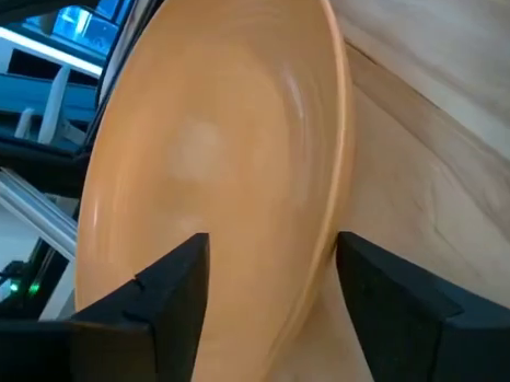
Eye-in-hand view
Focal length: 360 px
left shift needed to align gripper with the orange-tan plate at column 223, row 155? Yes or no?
Yes.
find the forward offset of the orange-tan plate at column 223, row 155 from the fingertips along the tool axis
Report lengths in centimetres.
6.9 cm.
